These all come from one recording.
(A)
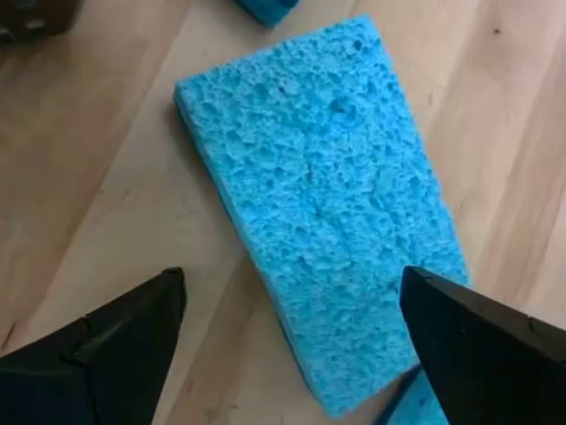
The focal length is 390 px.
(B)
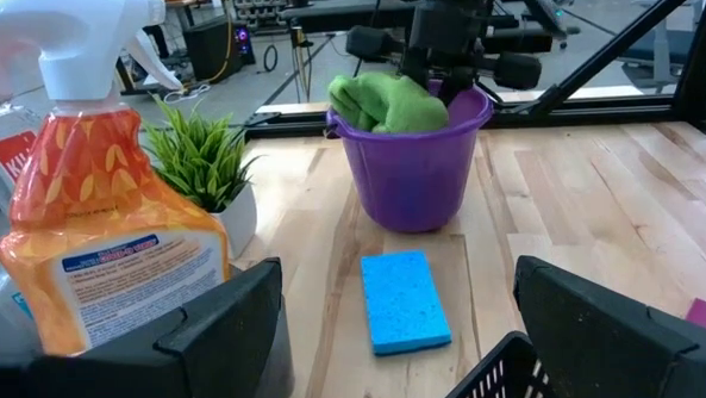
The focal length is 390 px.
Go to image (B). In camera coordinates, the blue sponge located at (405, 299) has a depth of 32.9 cm.
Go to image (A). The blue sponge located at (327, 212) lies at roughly 10.1 cm from the camera.
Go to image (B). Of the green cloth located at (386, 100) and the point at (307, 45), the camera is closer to the green cloth located at (386, 100).
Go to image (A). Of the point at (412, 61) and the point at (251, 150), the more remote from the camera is the point at (412, 61).
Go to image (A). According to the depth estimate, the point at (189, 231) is 9.6 cm from the camera.
